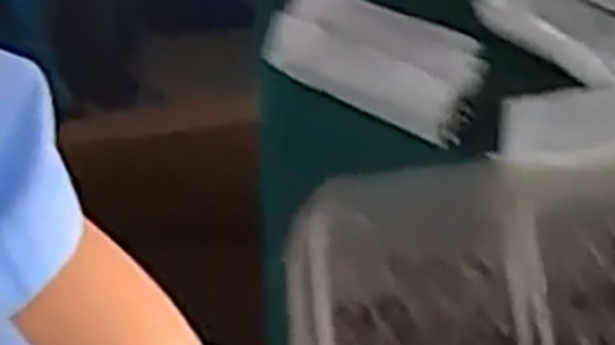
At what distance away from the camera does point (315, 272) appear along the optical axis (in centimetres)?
52.3

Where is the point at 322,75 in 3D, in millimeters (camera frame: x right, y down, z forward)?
(10, -60, 743)

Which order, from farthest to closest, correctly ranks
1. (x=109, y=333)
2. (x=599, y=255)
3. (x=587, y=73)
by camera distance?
(x=587, y=73)
(x=599, y=255)
(x=109, y=333)

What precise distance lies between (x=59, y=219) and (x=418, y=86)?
0.342 m

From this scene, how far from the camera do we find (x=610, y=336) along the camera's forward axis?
0.534 metres

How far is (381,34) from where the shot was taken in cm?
73.7

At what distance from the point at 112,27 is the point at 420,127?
82.8 cm

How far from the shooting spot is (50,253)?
0.411 metres

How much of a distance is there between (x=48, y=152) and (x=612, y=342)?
0.883 ft

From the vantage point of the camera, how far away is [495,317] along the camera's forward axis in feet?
1.735

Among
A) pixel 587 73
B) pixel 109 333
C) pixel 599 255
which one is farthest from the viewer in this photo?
pixel 587 73

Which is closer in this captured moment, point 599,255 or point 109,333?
point 109,333

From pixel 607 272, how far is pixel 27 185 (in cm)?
27.6

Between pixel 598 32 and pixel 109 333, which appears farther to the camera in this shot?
pixel 598 32

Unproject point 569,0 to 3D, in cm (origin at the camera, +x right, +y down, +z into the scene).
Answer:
(16.2, -10.6, 73.3)

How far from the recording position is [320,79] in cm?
74.6

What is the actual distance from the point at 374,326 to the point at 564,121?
0.228 metres

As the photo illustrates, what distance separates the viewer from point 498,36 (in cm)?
75.0

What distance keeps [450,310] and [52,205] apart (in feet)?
0.666

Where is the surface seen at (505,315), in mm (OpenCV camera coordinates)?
(88, 63, 526)

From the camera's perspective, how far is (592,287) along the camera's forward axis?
0.548 m

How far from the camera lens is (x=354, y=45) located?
2.390 ft

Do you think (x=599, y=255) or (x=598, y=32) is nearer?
(x=599, y=255)
